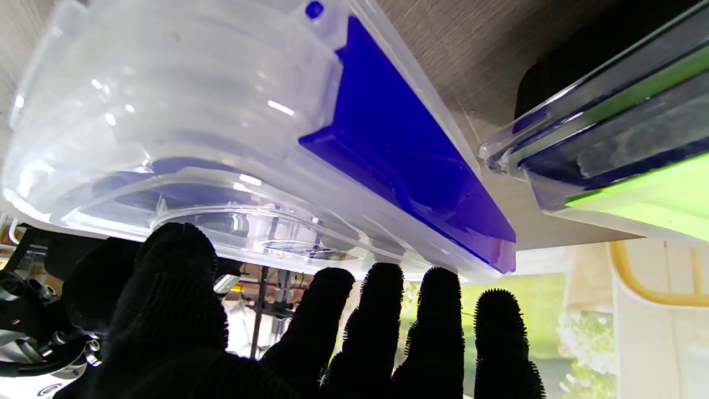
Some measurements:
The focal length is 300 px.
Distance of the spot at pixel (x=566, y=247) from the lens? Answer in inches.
15 in
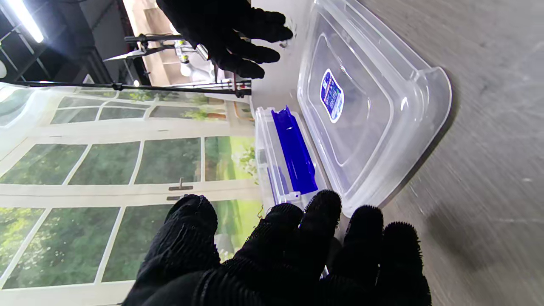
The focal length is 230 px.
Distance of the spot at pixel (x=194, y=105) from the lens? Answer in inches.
40 in
